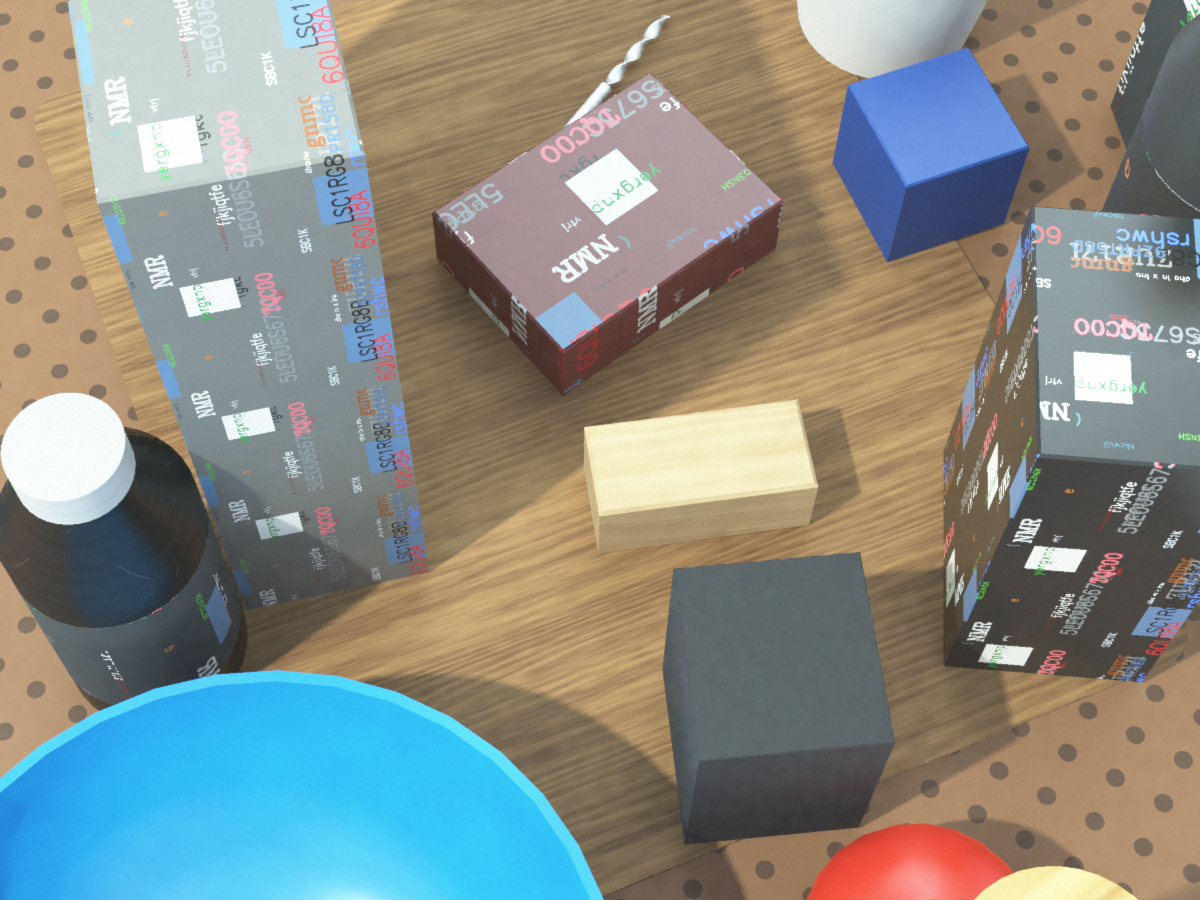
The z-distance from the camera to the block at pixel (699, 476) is 23.1 inches.
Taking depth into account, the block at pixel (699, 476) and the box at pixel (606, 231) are 3.6 inches apart.
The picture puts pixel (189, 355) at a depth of 18.3 inches.
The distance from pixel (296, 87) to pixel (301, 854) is 9.0 inches.
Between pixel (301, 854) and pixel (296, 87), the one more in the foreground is pixel (296, 87).
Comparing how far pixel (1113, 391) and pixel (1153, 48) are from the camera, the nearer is pixel (1113, 391).
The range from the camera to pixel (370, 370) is 19.3 inches.
